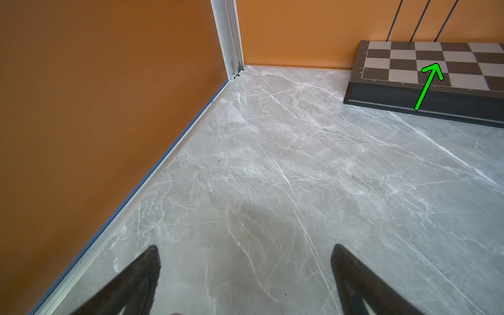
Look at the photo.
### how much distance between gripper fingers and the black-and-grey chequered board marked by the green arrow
0.389m

